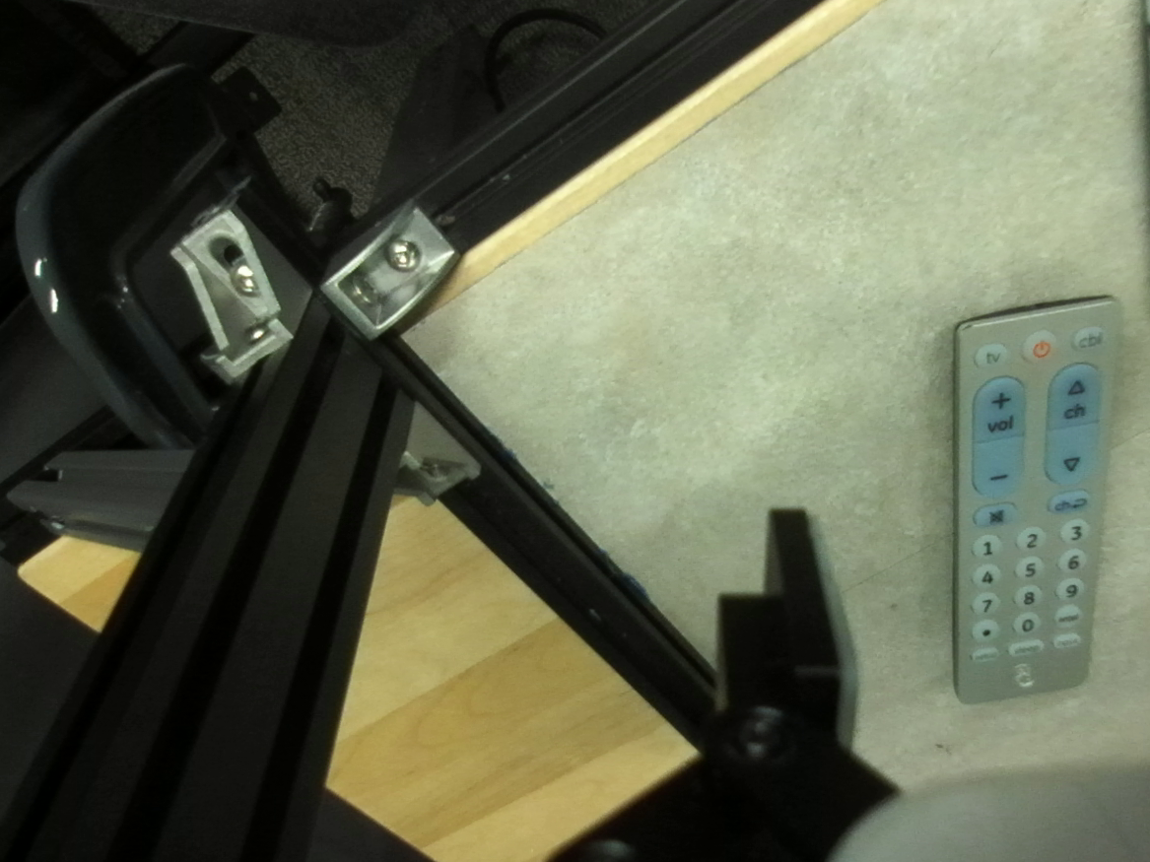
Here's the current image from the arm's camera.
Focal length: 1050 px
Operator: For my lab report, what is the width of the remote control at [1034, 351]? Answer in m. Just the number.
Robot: 0.047
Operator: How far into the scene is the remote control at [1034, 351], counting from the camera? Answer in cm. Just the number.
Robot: 30.8
